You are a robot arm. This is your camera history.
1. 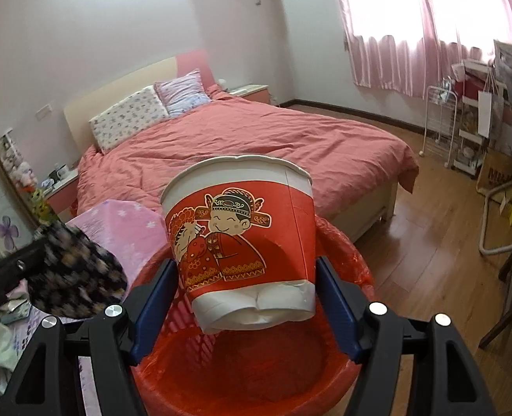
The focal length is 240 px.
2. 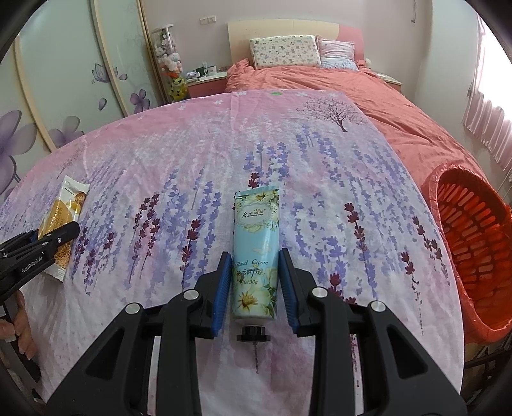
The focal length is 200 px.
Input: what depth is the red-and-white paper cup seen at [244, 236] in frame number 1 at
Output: 9.9 centimeters
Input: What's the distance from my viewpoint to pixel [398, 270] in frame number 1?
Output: 90.6 centimeters
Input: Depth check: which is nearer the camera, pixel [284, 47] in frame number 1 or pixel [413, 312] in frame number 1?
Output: pixel [413, 312] in frame number 1
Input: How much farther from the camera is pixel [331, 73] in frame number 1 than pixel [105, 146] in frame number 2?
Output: 195.5 centimeters
